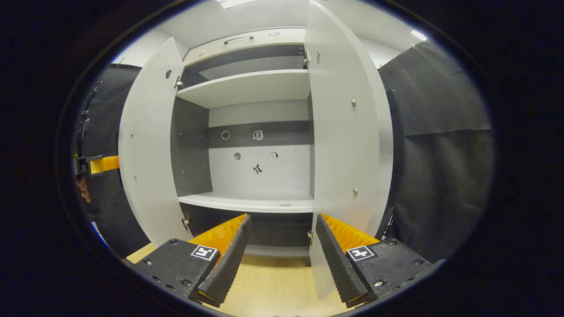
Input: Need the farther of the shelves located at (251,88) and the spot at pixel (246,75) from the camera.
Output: shelves located at (251,88)
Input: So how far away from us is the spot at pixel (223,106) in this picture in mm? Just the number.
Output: 521
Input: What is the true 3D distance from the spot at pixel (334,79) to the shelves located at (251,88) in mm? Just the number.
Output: 327
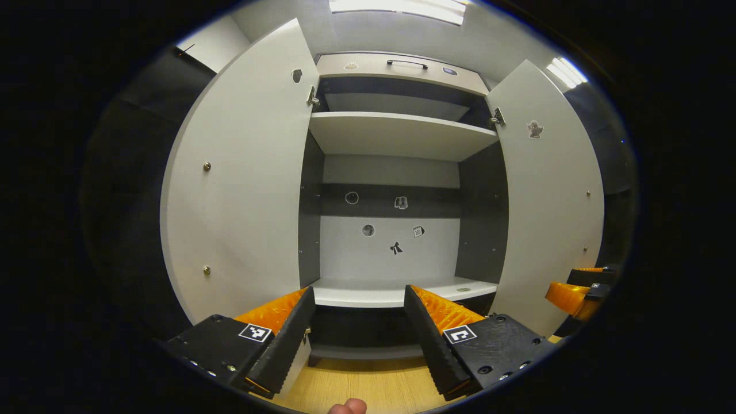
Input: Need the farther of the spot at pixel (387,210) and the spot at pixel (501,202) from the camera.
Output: spot at pixel (387,210)
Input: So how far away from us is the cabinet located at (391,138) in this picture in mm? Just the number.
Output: 397
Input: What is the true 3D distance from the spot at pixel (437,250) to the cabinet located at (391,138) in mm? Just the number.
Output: 388
